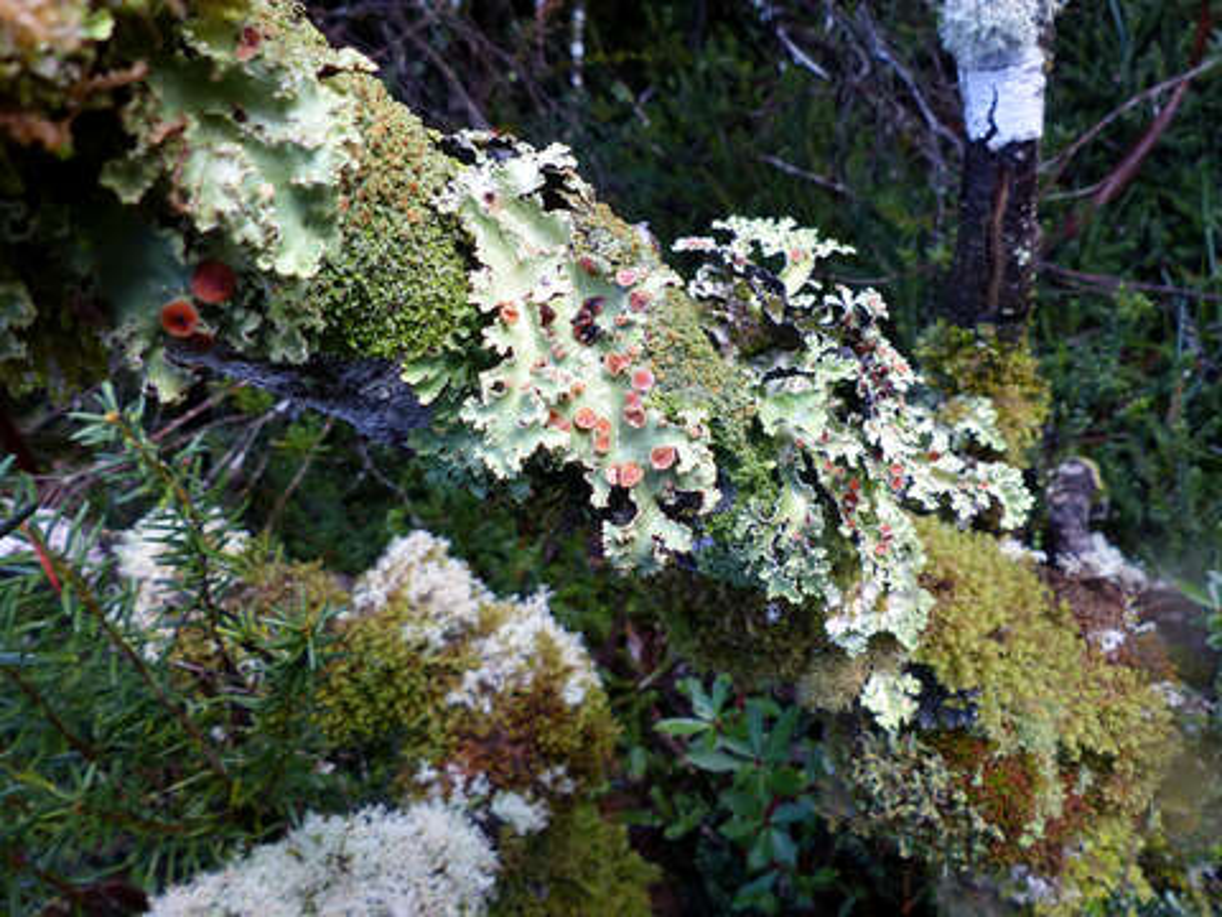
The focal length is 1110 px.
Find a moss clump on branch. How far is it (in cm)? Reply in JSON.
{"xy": [393, 240], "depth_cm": 38.3}
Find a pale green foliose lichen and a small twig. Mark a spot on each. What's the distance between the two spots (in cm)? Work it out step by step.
Pale green foliose lichen: pixel (574, 357), depth ~ 41.3 cm
Small twig: pixel (136, 661), depth ~ 47.6 cm
Difference in the image plane ~ 22.8 cm
Depth difference = 47.6 - 41.3 = 6.3 cm
Distance = sqrt(difference in the image plane**2 + depth difference**2) = sqrt(22.8**2 + 6.3**2) = 23.7 cm
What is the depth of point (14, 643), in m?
0.456
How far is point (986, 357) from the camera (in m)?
0.605
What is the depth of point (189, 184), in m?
0.324
